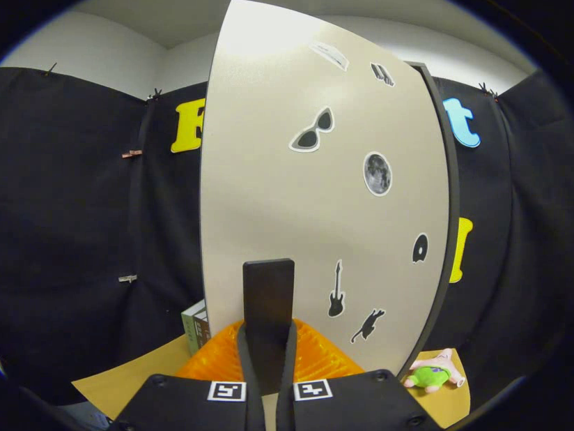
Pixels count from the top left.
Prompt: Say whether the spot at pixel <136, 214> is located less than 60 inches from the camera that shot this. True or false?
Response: true

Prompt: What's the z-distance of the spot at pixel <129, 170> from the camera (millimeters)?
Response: 878 millimeters

